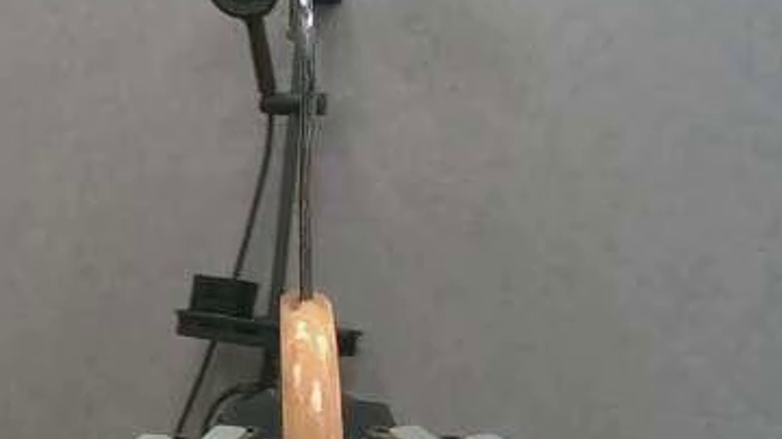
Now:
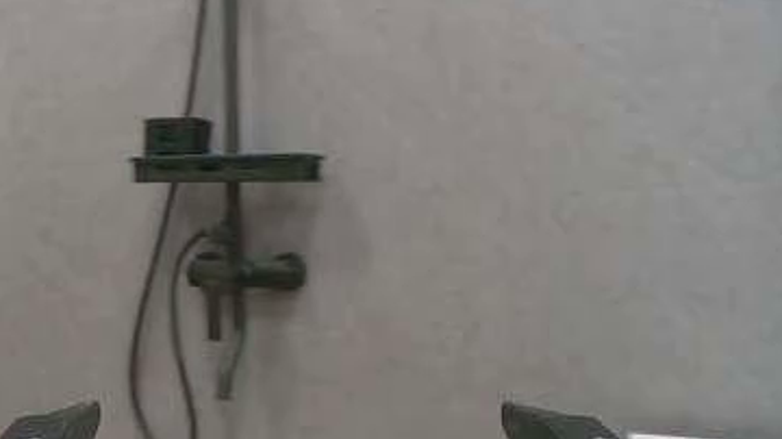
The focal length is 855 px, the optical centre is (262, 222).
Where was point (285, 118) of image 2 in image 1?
[330, 289]
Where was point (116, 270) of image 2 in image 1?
[150, 409]
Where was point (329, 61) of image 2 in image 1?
[376, 240]
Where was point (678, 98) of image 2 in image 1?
[717, 328]
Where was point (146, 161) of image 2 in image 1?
[190, 316]
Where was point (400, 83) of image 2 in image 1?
[443, 272]
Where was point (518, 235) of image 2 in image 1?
out of view
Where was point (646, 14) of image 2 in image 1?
[691, 240]
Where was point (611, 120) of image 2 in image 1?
[648, 339]
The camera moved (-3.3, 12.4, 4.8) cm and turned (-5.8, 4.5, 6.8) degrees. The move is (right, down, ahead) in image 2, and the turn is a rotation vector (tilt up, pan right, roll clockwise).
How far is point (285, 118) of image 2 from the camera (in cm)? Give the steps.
Match in image 1: (330, 289)
Lens distortion: small
With the camera's turn undone = (330, 289) rotated by (5.8, -4.5, -6.8) degrees = (265, 198)
Shift in y = 198 - 118 = 80 px
Pixels from centre = 198 - 222 = -24 px
Depth = (focal length · move down - pixels from centre · move ahead) / shift = (855 · 12.4 - (-24) · 4.8) / 80 = (10602 - (-115.2)) / 80 = 10717.2 / 80 = 134.0 cm
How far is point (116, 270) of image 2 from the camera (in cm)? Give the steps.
Match in image 1: (150, 409)
Lens distortion: small
With the camera's turn undone = (150, 409) rotated by (5.8, -4.5, -6.8) degrees = (101, 338)
Shift in y = 338 - 270 = 68 px
Pixels from centre = 338 - 222 = 116 px
Depth = (focal length · move down - pixels from centre · move ahead) / shift = (855 · 12.4 - 116 · 4.8) / 68 = (10602 - 556.8) / 68 = 10045.2 / 68 = 147.7 cm
